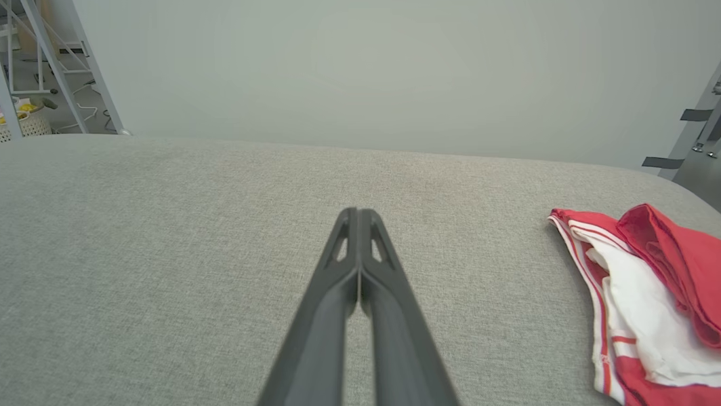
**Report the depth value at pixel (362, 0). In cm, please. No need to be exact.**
54

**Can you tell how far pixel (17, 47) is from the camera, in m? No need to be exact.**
1.96

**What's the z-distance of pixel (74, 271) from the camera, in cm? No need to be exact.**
27

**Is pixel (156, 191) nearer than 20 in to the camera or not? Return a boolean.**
True

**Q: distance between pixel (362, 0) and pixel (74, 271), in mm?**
539

